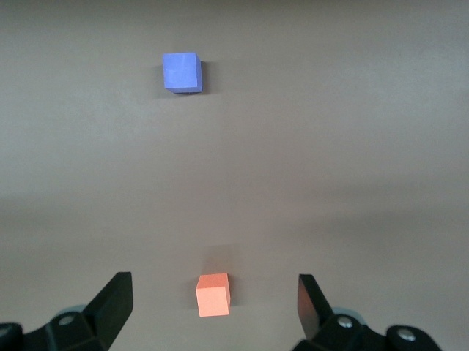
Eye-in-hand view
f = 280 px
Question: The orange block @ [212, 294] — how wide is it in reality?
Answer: 70 millimeters

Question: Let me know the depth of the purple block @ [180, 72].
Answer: 505 millimeters

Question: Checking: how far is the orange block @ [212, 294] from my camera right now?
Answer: 573 millimeters

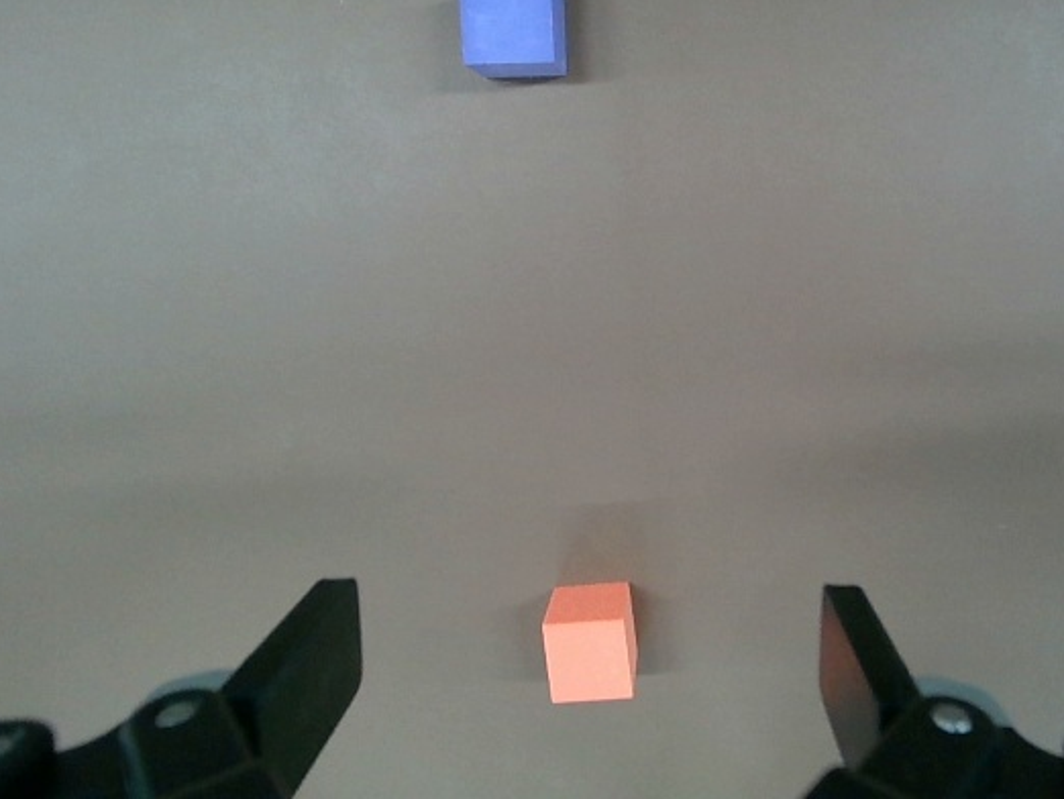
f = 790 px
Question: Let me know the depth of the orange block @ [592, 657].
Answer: 575 millimeters

